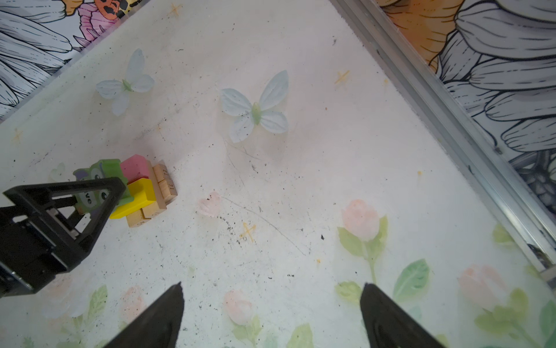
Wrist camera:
**Question:** If you stood in front of the camera, facing it, which way, left or right, would you turn your head to look straight at the yellow block seen at (x=141, y=190)?
**Answer:** right

**Question:** Which side edge, left or right, could the pink block seen at (x=136, y=166) reach only after the longer sideways trip?
**Answer:** right

**Question:** Which way should the camera turn, left or right, for the green owl block seen at (x=107, y=168) to leave the frame before whatever is at the centre of the current view does?
**Answer:** right

